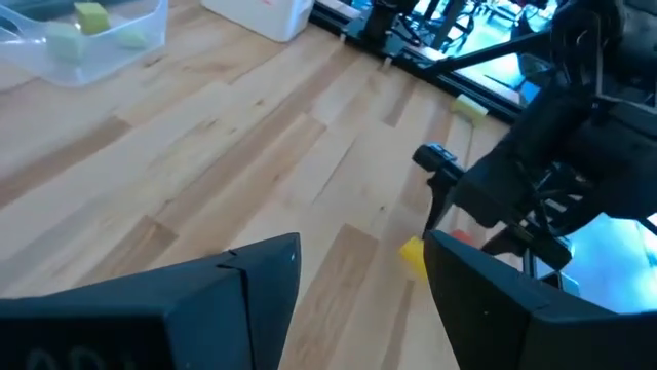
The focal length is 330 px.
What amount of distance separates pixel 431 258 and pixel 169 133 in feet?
1.249

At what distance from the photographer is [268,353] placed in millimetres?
73

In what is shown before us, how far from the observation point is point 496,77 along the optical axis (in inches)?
29.60

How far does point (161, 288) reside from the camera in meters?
0.053

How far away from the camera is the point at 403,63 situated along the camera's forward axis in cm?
69.0

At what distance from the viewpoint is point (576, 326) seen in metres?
0.048

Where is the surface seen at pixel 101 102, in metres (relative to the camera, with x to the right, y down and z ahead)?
(-0.275, -0.103, 0.393)

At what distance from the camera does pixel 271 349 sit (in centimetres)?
7.6

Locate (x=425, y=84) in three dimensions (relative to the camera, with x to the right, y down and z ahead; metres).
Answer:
(0.194, -0.215, 0.686)

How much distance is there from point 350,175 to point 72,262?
1.002ft

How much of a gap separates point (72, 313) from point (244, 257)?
0.148 feet

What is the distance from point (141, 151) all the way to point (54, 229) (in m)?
0.114

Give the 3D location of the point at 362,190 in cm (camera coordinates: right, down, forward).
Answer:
(4.0, 0.3, 43.2)

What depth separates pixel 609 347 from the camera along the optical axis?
0.043 m

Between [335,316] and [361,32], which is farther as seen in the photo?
[361,32]

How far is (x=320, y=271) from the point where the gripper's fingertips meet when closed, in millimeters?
240

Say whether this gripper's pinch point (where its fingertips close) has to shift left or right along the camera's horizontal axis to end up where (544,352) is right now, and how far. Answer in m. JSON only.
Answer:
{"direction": "right", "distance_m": 0.025}

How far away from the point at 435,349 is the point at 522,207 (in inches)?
6.29

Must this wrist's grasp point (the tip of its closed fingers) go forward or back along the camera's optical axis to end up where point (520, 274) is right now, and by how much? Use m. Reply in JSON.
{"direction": "back", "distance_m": 0.037}

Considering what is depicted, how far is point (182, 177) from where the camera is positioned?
0.361 metres

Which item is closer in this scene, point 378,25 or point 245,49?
point 245,49

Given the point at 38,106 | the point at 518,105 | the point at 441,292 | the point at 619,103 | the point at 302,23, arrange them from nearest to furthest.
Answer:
the point at 441,292 < the point at 619,103 < the point at 38,106 < the point at 302,23 < the point at 518,105

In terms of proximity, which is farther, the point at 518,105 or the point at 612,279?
the point at 518,105

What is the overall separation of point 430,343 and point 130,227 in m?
0.308

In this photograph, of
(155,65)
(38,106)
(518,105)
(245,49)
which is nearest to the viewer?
(38,106)

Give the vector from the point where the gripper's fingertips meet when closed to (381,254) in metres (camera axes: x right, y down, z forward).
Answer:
(0.046, 0.055, 0.267)

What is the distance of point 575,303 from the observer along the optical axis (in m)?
0.061
